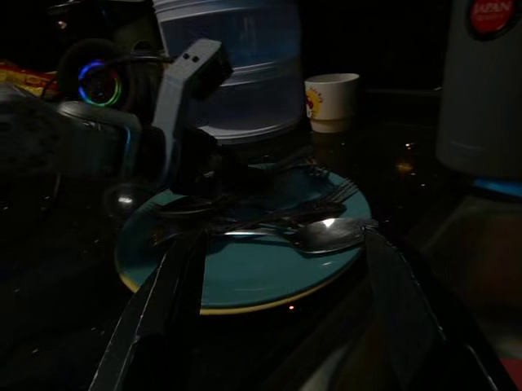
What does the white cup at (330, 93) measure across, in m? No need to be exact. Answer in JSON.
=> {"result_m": 0.08}
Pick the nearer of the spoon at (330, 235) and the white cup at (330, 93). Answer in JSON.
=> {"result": "spoon"}
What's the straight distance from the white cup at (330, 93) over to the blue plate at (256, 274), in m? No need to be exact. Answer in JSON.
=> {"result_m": 0.35}
